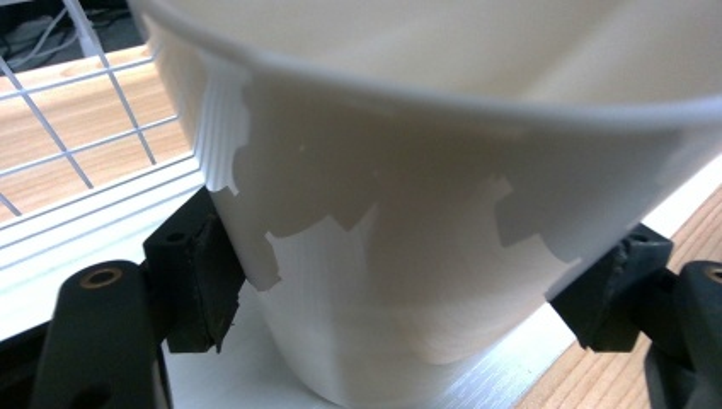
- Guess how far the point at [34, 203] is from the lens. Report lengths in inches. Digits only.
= 5.8
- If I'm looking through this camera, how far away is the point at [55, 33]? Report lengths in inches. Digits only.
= 52.5
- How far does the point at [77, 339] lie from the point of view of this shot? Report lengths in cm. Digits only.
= 5.4
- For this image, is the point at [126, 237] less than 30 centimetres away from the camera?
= Yes.
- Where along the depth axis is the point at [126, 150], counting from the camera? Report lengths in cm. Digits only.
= 17.0
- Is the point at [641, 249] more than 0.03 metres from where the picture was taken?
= Yes.
